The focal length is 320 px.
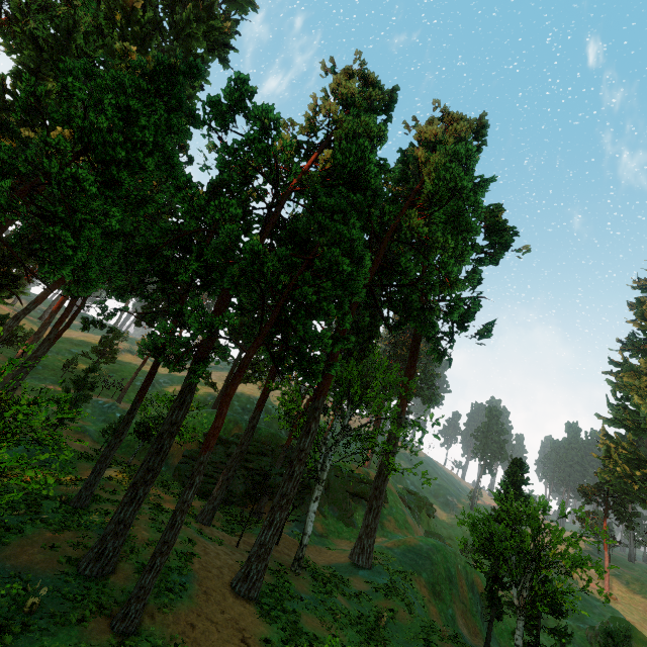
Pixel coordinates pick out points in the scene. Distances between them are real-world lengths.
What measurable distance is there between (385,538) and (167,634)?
32.8 metres

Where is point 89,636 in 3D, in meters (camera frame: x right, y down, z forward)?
(-7.44, 9.94, 10.28)

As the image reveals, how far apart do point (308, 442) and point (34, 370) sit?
45.6 metres

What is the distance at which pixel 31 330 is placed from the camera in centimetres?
5031

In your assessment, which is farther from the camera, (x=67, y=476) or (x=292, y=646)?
(x=67, y=476)

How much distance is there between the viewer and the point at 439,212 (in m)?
25.3

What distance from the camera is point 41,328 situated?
40438mm

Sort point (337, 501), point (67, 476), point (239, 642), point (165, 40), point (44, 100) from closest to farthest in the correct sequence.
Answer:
point (239, 642) → point (67, 476) → point (44, 100) → point (337, 501) → point (165, 40)

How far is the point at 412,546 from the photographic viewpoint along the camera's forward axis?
34.0 metres

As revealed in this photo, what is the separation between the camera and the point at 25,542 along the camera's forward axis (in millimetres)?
13328

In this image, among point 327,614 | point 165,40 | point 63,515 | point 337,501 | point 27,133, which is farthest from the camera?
point 165,40

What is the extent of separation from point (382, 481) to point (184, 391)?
22.7 m

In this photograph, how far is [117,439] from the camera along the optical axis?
18.6 meters

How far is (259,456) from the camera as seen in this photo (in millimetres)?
35750

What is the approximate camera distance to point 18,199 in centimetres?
1235

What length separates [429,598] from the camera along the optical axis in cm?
2925

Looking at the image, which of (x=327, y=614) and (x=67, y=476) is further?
(x=67, y=476)

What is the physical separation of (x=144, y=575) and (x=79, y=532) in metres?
6.33

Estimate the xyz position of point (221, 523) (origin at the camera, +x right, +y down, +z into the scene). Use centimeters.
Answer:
(-829, 1630, 2641)

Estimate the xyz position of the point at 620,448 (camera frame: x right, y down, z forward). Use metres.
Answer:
(50.70, 21.34, 55.28)

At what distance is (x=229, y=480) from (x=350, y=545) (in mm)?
18363

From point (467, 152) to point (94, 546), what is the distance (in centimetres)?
3164
